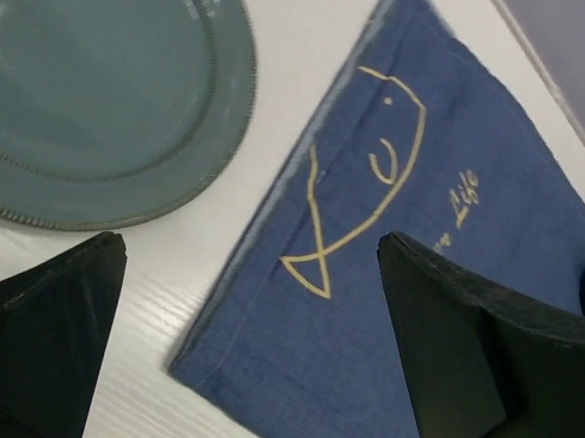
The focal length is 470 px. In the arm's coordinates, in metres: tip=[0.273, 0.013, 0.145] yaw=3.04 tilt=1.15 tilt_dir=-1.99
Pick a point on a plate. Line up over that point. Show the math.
Plate: pixel (71, 59)
Spot straight below the gripper: (119, 251)
Gap right in the image ≈ -0.033 m
Gap up in the image ≈ 0.106 m
Image right, in the arm's axes = (cos(yaw), sin(yaw)) = (cos(3.04), sin(3.04)) = (-0.995, 0.101)
Image up, in the arm's axes = (-sin(yaw), cos(yaw)) = (-0.101, -0.995)
Move = gap right × image right + gap up × image up = -0.033 × (-0.995, 0.101) + 0.106 × (-0.101, -0.995) = (0.022, -0.109) m
Goal = tip + move = (0.273, 0.013) + (0.022, -0.109) = (0.295, -0.096) m
Length of the move = √(0.022² + (-0.109)²) = 0.111 m
Lined up already (within 0.02 m)? 0.111 ≥ 0.02, so no
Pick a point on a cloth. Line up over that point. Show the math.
Cloth: pixel (419, 146)
Spot straight below the gripper: (119, 251)
Gap right in the image ≈ 0.254 m
Gap up in the image ≈ 0.094 m
Image right, in the arm's axes = (cos(yaw), sin(yaw)) = (cos(3.04), sin(3.04)) = (-0.995, 0.101)
Image up, in the arm's axes = (-sin(yaw), cos(yaw)) = (-0.101, -0.995)
Move = gap right × image right + gap up × image up = 0.254 × (-0.995, 0.101) + 0.094 × (-0.101, -0.995) = (-0.262, -0.068) m
Goal = tip + move = (0.273, 0.013) + (-0.262, -0.068) = (0.011, -0.055) m
Length of the move = √((-0.262)² + (-0.068)²) = 0.271 m
Lined up already (within 0.02 m)? 0.271 ≥ 0.02, so no
